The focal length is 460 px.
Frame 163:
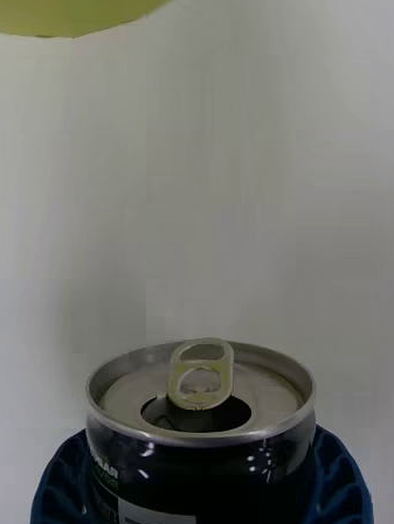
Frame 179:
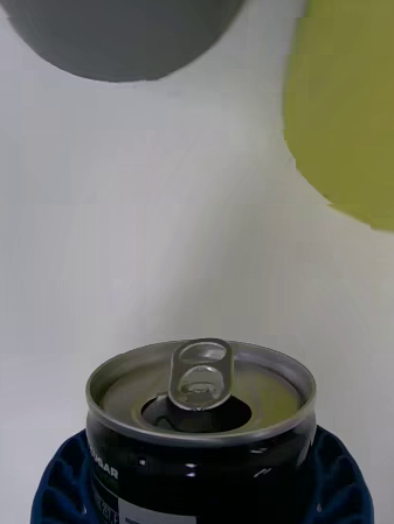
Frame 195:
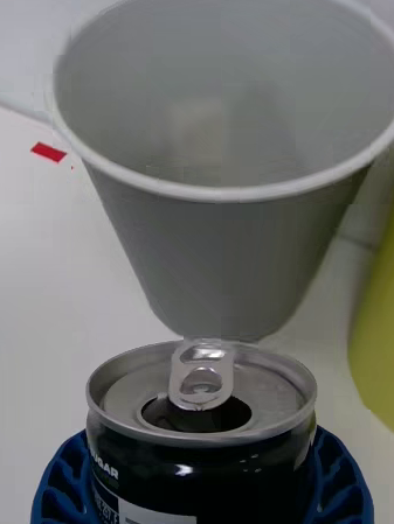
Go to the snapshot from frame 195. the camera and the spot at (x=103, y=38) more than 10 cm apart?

yes

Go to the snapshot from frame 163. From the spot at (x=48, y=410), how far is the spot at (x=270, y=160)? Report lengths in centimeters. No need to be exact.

About 12 cm.

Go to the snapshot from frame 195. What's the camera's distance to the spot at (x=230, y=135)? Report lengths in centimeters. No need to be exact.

Estimated at 39 cm.

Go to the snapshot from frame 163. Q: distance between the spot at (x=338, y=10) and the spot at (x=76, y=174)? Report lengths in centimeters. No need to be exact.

That's roughly 11 cm.

